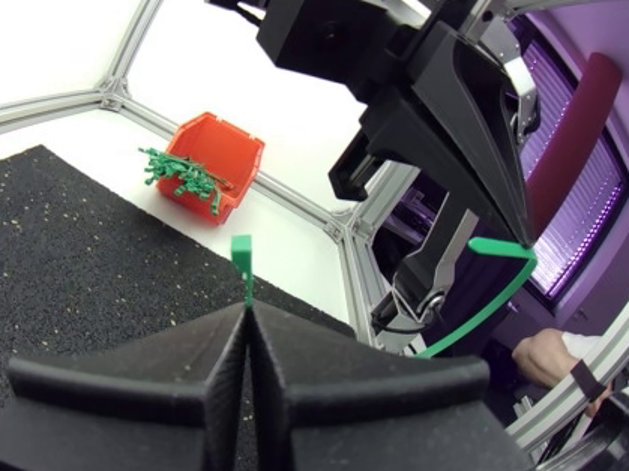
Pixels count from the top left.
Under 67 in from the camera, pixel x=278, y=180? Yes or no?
Yes
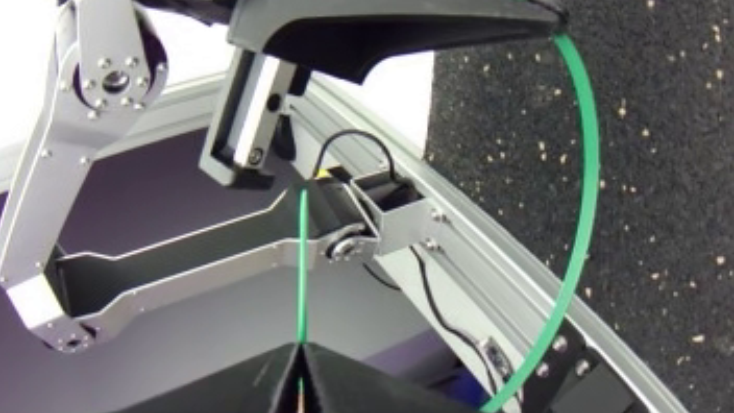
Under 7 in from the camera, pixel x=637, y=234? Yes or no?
No
